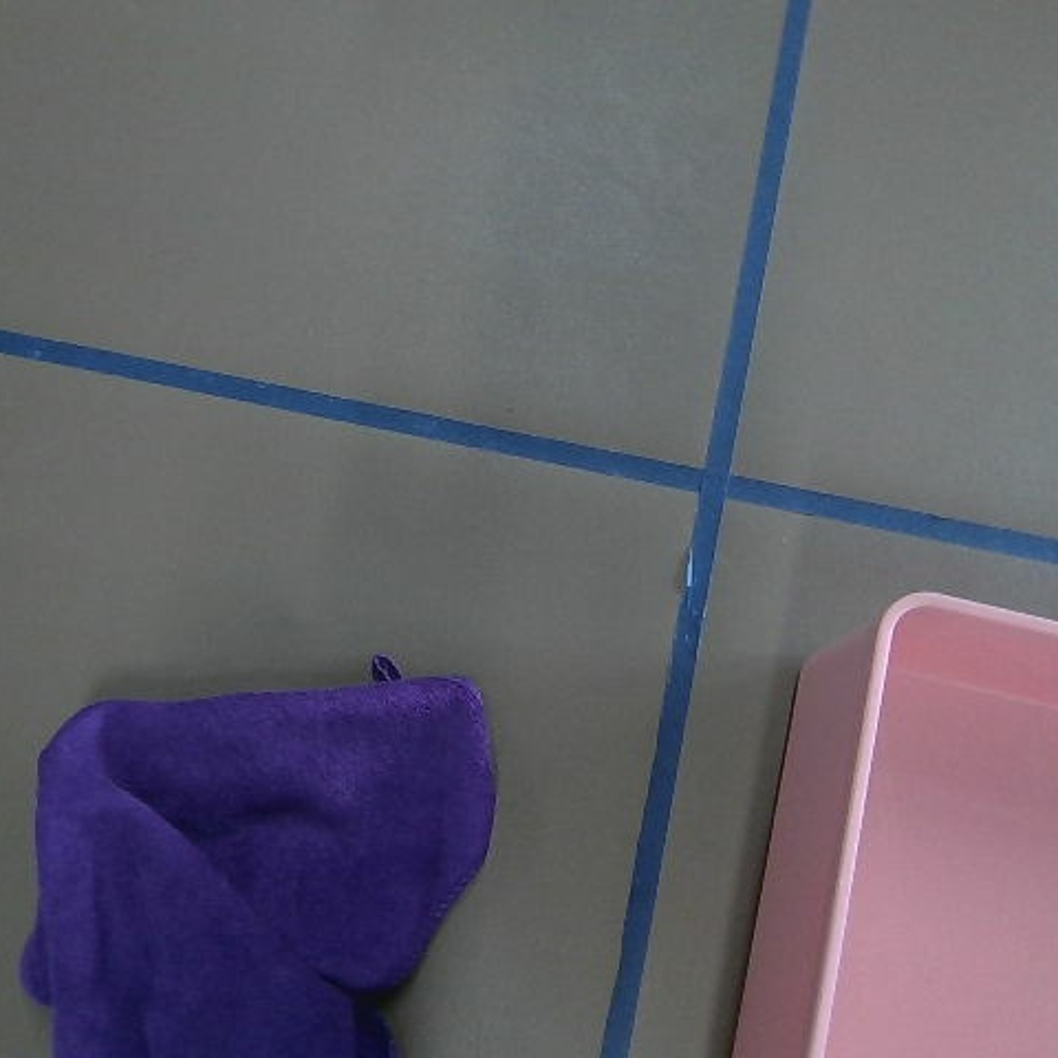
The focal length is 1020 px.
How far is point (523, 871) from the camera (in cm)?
39.2
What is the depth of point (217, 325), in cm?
43.5
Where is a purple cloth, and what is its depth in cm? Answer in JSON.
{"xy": [254, 858], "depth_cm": 38.1}
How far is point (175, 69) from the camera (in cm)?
45.9
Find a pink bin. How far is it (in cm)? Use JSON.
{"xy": [959, 891], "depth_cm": 38.0}
